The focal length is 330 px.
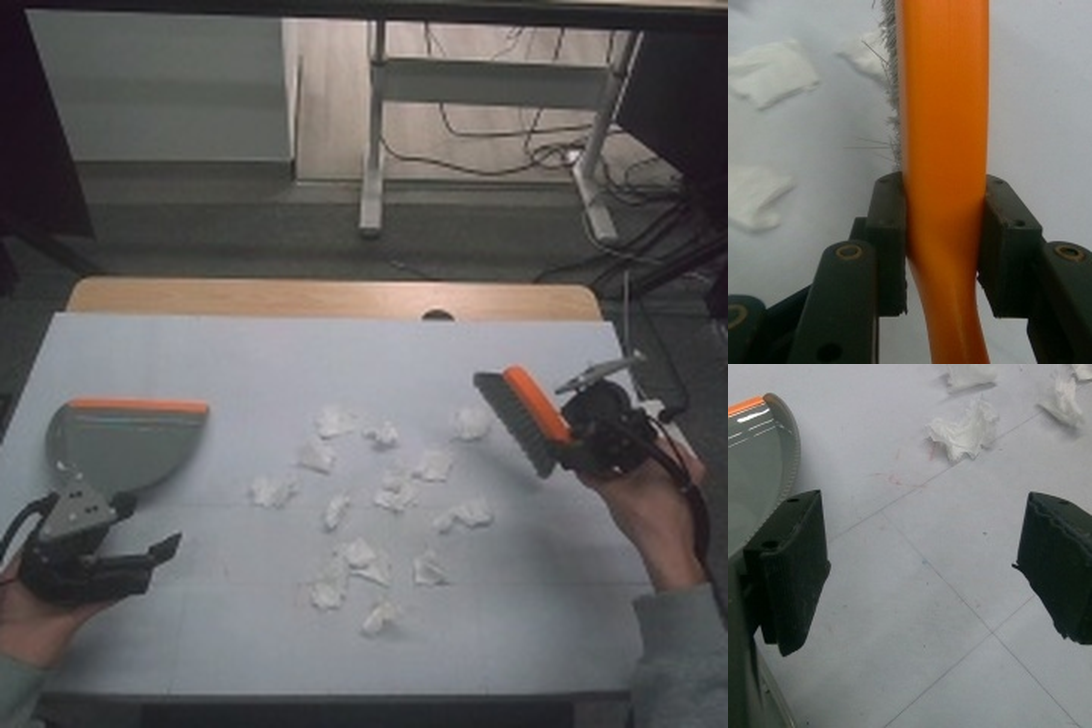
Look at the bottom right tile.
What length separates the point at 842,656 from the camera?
155 mm

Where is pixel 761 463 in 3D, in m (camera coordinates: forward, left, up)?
(0.214, 0.097, 0.054)

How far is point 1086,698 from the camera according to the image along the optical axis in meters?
0.147

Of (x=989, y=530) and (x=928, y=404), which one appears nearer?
(x=989, y=530)

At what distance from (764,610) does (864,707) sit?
8.4cm

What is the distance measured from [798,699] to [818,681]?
0.036 ft

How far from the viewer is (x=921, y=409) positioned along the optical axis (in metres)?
0.246

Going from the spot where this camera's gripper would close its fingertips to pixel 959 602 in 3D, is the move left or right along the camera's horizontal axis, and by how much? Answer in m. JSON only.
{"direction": "right", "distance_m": 0.022}

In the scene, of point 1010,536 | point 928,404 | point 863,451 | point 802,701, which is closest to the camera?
point 802,701

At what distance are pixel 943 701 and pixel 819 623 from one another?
0.226 feet

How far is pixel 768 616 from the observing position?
0.084 metres

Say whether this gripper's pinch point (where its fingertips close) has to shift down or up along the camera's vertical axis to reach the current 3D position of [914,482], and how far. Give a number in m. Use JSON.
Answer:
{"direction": "up", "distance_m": 0.035}

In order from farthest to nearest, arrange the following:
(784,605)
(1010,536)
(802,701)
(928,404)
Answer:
(928,404) > (1010,536) > (802,701) > (784,605)

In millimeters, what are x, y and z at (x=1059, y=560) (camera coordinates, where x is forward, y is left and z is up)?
(91, -41, -4)

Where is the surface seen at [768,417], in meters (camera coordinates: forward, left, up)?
(0.231, 0.101, 0.091)

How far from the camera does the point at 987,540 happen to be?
189mm

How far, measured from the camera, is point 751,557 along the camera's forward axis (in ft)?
0.259

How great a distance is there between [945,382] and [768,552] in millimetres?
235

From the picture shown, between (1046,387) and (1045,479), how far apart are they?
3.85 inches

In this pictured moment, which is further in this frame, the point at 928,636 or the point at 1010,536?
the point at 1010,536

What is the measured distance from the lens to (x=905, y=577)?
0.176m

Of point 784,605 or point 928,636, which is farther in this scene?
point 928,636

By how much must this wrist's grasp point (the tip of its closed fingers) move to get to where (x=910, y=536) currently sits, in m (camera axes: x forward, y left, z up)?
(0.081, 0.002, 0.001)

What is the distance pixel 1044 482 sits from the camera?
211 millimetres

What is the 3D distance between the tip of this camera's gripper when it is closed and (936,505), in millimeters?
96

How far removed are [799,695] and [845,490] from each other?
0.387 feet

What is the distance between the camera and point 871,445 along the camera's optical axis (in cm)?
22.5
